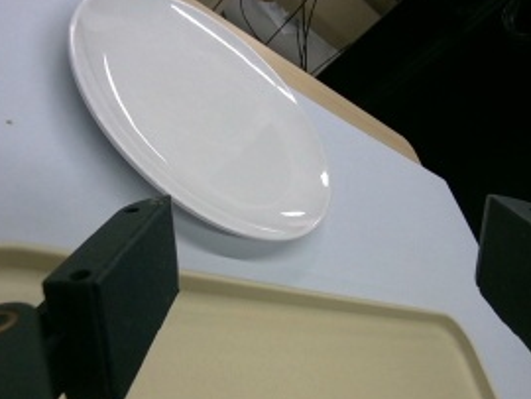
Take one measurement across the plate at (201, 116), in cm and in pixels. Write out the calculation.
True size ≈ 20.4 cm
Edge pixels: (84, 0), (314, 229)
Size in the image = sqrt((314 - 84)^2 + (229 - 0)^2) = 325 px
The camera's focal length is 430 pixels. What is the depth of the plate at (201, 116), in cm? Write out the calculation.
Depth = focal length * true size / size in the image = 430 * 20.4 / 325 = 27.0 cm
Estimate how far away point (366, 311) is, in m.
0.301
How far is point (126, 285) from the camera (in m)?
0.072
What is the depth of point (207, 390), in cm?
18.8
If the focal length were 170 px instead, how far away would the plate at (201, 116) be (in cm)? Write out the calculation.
Depth = focal length * true size / size in the image = 170 * 20.4 / 325 = 10.7 cm
